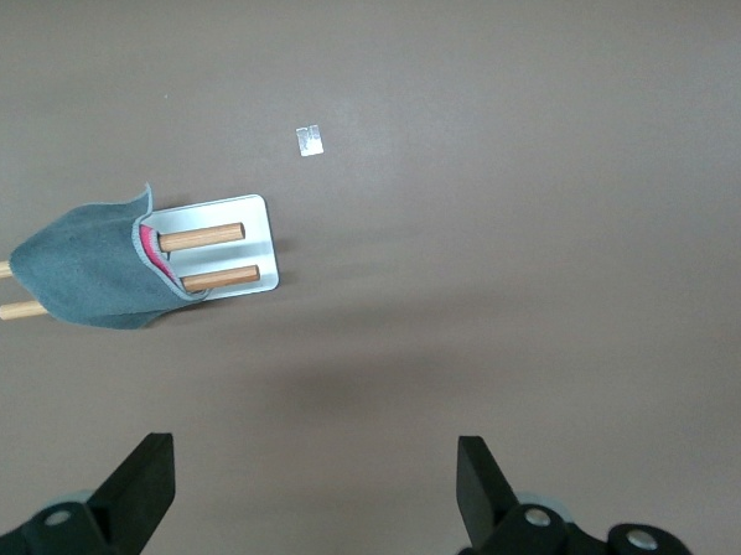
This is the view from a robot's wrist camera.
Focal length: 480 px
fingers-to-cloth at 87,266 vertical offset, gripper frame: 3.9 cm up
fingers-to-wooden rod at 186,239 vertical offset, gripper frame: 6.1 cm up
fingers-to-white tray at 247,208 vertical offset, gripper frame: 9.0 cm up
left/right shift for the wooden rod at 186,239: 12.6 cm left
